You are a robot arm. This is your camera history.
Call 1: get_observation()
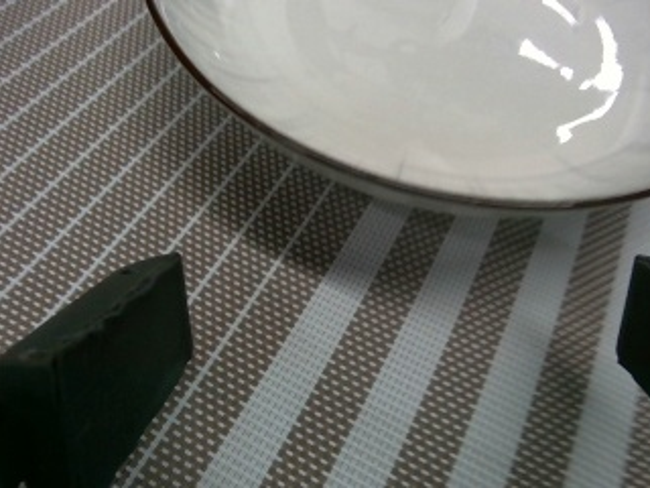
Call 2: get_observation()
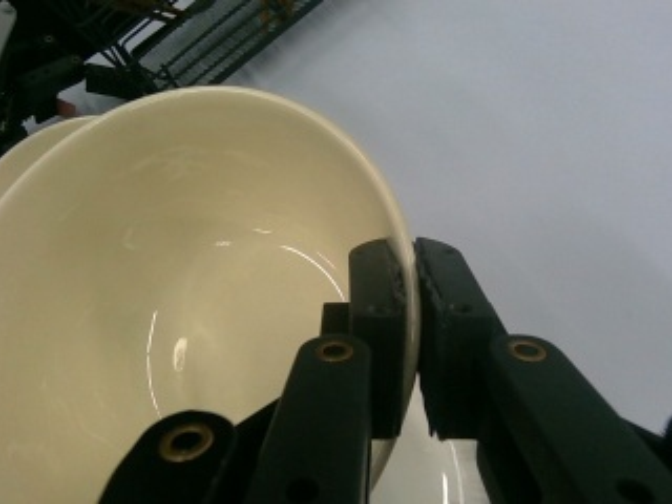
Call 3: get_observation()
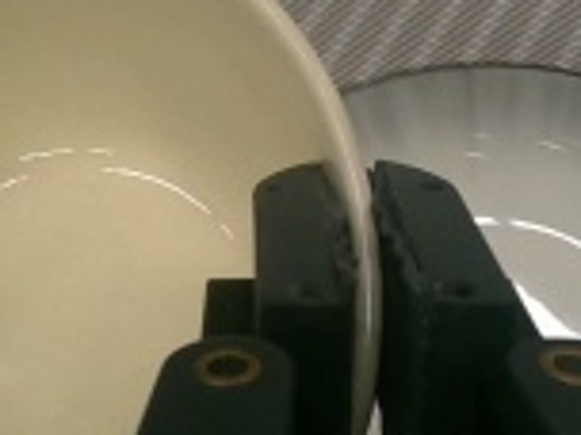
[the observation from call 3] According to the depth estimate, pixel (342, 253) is 3.4 in from the camera.
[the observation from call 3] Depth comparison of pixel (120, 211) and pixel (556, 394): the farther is pixel (120, 211).
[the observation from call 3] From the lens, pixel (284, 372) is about 2.8 in away.
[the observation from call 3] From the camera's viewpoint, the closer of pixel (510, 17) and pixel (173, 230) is pixel (173, 230).
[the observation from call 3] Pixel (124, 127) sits 6.2 in from the camera.
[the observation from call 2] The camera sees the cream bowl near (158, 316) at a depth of 6.6 in.
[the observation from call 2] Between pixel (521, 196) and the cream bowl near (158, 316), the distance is 7.8 in.
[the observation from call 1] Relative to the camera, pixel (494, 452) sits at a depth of 3.6 in.
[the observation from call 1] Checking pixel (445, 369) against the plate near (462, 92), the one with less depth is pixel (445, 369).
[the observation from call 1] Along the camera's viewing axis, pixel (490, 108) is 5.1 in out.
